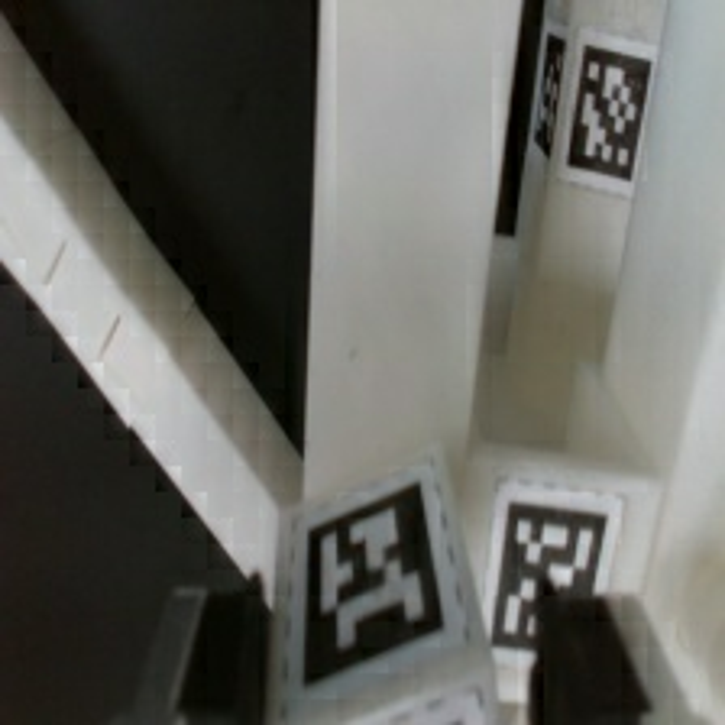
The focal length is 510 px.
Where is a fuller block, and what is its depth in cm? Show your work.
Position in the image: (380, 613)
Edges: (279, 590), (474, 590)
Span in pixels = 474 − 279 = 195 px
Physical span ≈ 2.9 cm
Depth = focal length × physical span ÷ span in pixels = 510 × 2.9 ÷ 195 = 7.6 cm
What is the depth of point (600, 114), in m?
0.151
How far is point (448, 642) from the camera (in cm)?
6.8
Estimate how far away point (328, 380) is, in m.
0.090
